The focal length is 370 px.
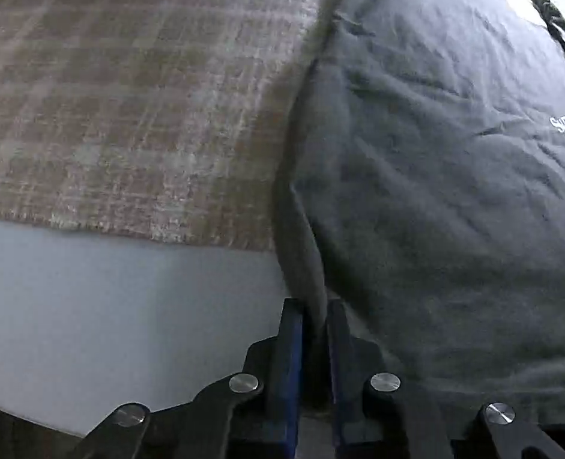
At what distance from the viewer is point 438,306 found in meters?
0.136

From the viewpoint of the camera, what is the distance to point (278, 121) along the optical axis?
0.163 meters

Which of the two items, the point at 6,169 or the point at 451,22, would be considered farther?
the point at 451,22

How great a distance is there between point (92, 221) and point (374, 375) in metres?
0.115

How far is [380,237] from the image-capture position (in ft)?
0.473

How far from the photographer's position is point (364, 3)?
0.212 metres

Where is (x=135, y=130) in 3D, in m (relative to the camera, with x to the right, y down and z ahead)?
(-0.065, -0.042, 0.150)

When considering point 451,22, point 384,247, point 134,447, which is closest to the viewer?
point 134,447

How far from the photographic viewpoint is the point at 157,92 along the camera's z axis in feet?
0.524

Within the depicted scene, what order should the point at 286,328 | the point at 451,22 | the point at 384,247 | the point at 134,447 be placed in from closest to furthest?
the point at 134,447
the point at 286,328
the point at 384,247
the point at 451,22

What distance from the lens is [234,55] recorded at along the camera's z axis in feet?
0.577

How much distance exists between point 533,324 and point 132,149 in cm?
19.5

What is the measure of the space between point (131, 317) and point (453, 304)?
123 millimetres

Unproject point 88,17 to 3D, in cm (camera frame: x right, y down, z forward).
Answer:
(-12.2, -12.6, 17.7)

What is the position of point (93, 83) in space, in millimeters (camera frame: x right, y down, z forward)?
(-96, -71, 158)

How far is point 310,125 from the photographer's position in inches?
6.28

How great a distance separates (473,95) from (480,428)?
7.67 inches

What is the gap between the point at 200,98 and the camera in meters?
0.162

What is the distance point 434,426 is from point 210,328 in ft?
0.272

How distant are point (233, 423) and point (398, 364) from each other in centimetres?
7.9

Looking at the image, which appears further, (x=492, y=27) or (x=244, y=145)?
(x=492, y=27)

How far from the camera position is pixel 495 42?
22.6cm

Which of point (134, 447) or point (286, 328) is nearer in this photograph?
point (134, 447)
